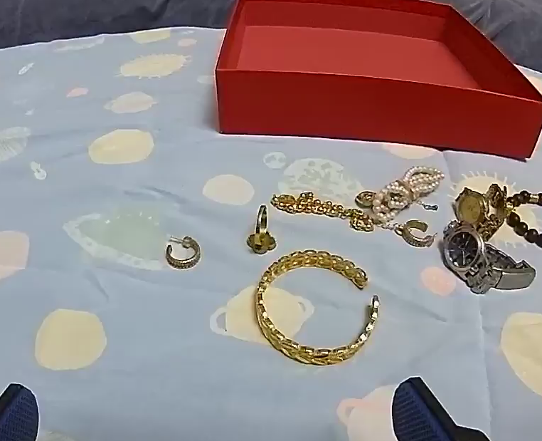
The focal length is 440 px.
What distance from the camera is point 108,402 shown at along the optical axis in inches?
6.18

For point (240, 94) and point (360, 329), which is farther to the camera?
point (240, 94)

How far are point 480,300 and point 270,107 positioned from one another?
17.3 cm

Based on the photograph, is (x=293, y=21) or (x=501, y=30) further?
(x=501, y=30)

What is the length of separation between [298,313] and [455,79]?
0.316 metres

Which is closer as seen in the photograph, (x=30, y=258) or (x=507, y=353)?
(x=507, y=353)

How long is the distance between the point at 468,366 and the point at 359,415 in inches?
2.30

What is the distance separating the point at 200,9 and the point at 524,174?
2.389 feet

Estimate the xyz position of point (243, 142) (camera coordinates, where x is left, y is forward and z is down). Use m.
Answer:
(0.018, 0.292, -0.052)

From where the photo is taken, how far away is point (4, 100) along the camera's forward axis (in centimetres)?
34.6

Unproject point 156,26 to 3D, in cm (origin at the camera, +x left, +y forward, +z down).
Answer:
(22.5, 83.0, -40.7)

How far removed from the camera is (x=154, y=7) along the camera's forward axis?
81.1cm

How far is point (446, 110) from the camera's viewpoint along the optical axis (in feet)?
0.909

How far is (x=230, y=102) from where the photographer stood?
281 millimetres

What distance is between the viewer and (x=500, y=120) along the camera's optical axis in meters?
0.278

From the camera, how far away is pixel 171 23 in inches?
32.63

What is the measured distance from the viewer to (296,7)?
1.477ft
